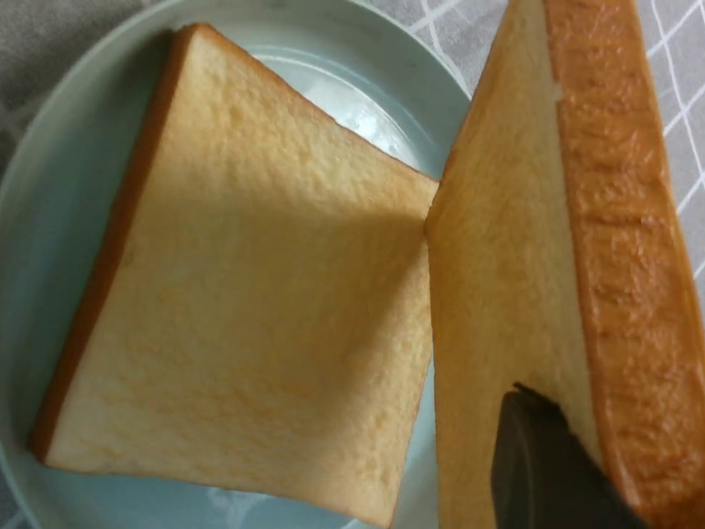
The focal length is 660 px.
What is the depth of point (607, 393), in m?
0.09
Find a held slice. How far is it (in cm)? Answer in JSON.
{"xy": [615, 221], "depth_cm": 9.9}
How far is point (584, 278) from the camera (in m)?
0.10
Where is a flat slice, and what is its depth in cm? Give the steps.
Location: (255, 308)
Edge pixels: (208, 485), (336, 124)
Size in the image = √((336 − 208)² + (485 − 124)²) = 383 px
True size ≈ 10.7 cm
Distance = focal length × true size ÷ size in the image = 660 × 10.7 ÷ 383 = 18.4 cm
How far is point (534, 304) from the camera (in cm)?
11.4
